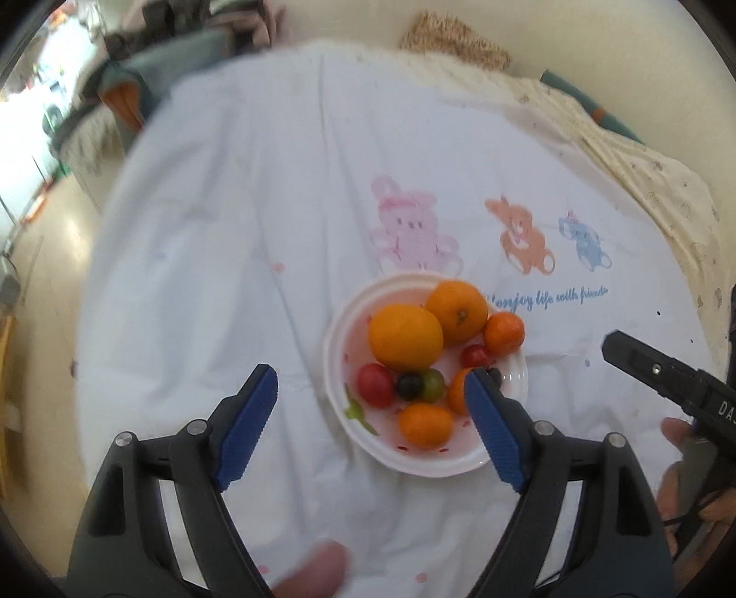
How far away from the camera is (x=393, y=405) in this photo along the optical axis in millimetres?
226

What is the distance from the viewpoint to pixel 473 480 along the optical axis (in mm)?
202

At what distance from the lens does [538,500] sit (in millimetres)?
43

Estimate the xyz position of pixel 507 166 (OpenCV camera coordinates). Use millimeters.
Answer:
(259, -243, 449)

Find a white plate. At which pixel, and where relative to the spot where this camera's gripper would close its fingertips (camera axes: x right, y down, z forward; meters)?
(338, 331), offset (-0.026, -0.004, 0.110)

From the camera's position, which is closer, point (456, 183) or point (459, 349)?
point (459, 349)

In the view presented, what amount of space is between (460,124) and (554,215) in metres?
0.279

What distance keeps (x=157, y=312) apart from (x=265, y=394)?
189 mm

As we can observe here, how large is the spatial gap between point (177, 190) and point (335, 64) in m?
0.512

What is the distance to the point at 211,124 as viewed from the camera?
29.7cm

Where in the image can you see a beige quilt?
[644, 152]

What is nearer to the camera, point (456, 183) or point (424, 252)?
point (424, 252)

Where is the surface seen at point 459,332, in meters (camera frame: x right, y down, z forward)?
(0.081, 0.033, 0.245)

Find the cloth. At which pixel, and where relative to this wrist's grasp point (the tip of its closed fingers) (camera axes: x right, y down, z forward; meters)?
[258,239], offset (-0.115, -0.093, 0.144)

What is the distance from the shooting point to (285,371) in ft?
0.720

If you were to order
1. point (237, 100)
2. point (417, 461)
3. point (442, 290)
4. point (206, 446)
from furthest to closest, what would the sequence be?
point (237, 100) → point (442, 290) → point (417, 461) → point (206, 446)

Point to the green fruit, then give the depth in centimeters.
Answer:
(433,384), 22.7 centimeters

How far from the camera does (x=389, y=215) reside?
0.340 meters

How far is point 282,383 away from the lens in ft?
0.702

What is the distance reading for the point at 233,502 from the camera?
15.0cm

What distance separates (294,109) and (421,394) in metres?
0.463
